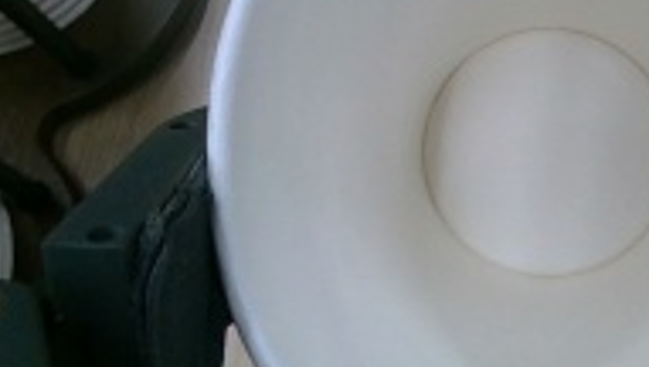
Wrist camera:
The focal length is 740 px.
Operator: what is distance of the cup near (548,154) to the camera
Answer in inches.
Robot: Its depth is about 4.8 inches.
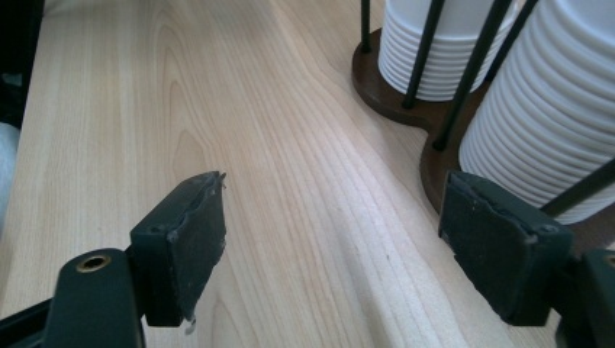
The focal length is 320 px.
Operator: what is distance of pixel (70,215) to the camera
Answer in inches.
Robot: Its depth is about 8.1 inches.
